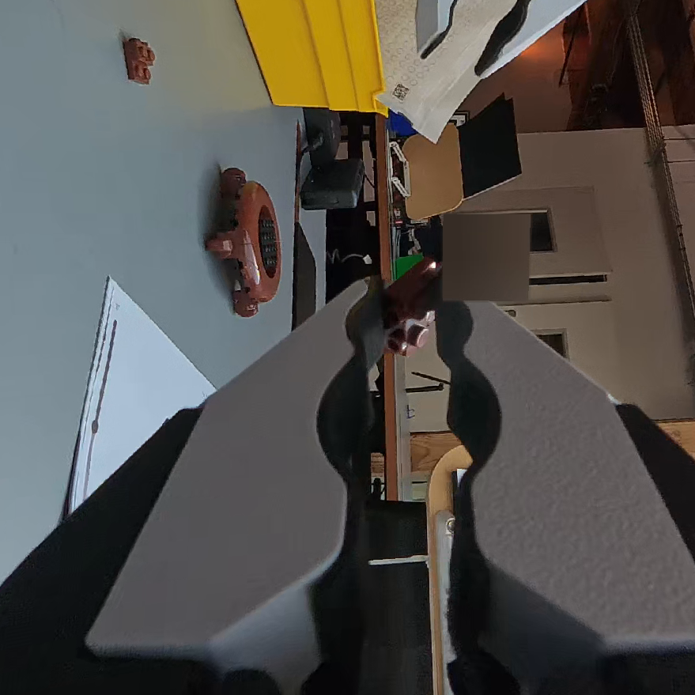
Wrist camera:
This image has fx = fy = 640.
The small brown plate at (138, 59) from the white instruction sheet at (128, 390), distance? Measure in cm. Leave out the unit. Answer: 14.9
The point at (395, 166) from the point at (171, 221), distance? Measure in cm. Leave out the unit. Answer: 216.0
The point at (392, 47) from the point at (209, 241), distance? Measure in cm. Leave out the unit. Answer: 27.4
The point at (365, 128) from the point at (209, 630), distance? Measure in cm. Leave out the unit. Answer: 241.9
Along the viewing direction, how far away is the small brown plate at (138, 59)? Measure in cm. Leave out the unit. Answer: 29.8
